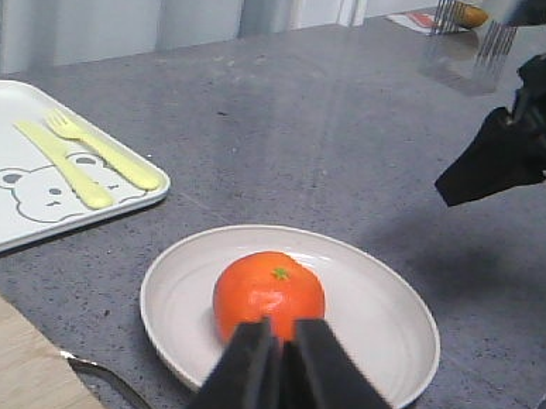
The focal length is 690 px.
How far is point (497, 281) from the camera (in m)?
0.584
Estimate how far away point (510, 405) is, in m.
0.455
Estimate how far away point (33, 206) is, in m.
0.544
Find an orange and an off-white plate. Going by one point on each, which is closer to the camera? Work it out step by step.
Orange: pixel (261, 285), depth ≈ 42.4 cm
Off-white plate: pixel (384, 326), depth ≈ 49.1 cm
Compare the depths: 42.4 < 49.1
Closer to the camera: orange
